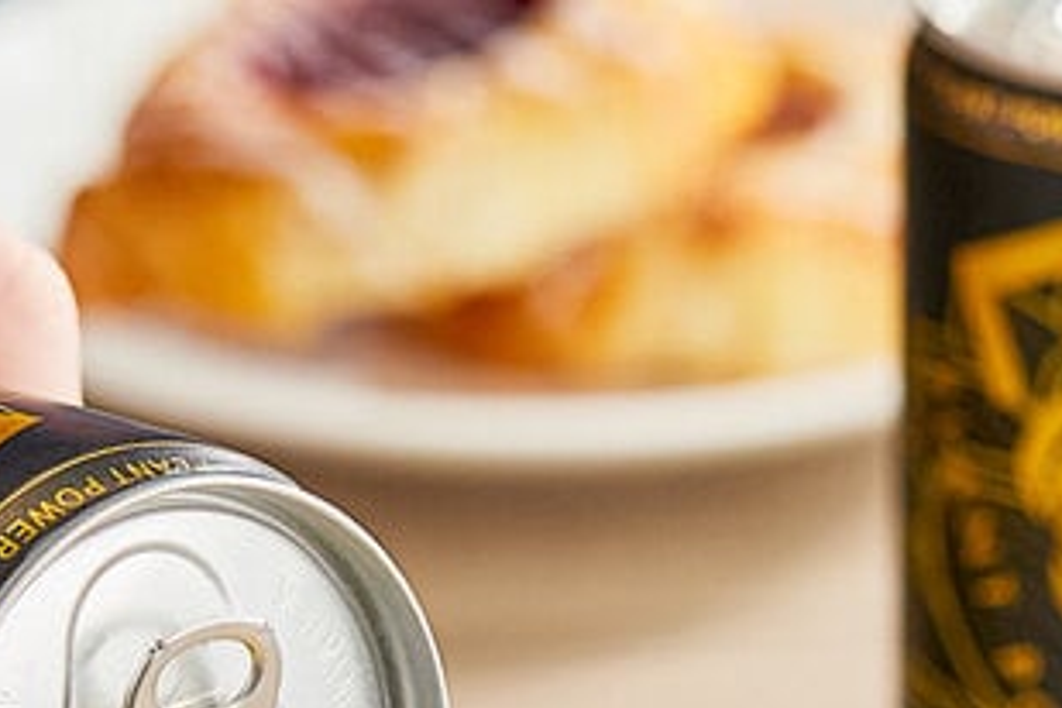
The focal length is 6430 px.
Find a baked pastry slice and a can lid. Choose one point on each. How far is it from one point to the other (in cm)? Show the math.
Baked pastry slice: at (733, 249), depth ≈ 92.9 cm
Can lid: at (273, 685), depth ≈ 54.5 cm
Gap in the image plane ≈ 10.5 cm
Depth gap = 92.9 - 54.5 = 38.4 cm
Straight-line distance = sqrt(gap in the image plane^2 + depth gap^2) = sqrt(10.5^2 + 38.4^2) = 39.8 cm
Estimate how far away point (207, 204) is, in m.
0.934
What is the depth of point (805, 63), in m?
0.994
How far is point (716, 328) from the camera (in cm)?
93.3
